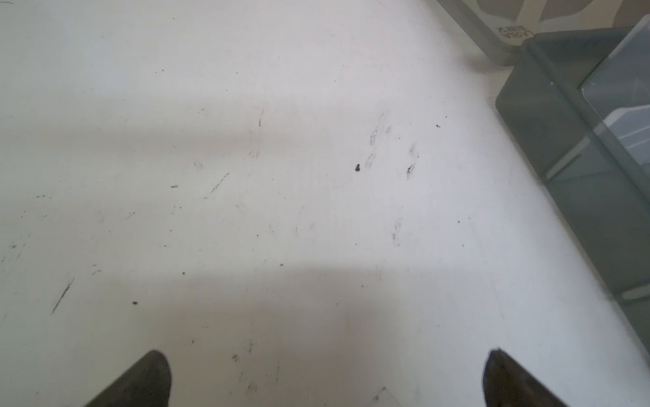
The distance of the surface at (508,298) from the surface at (560,55) is about 0.146 meters.
In the real scene, the surface at (454,216) and the surface at (191,68) are separated by 0.192 meters, point to point.
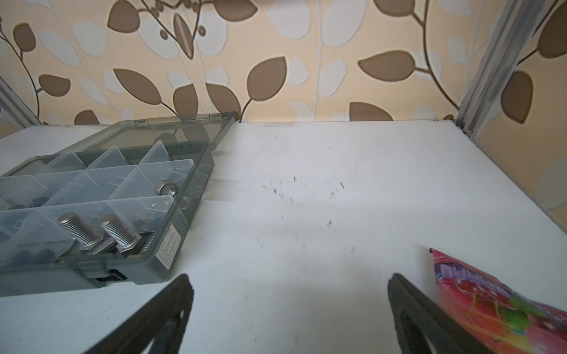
The distance of the surface at (377,93) from the surface at (247,36) is about 0.297 meters.
In the real scene, the surface at (503,115) and the surface at (232,218) are separated by 0.489 meters, point to point.
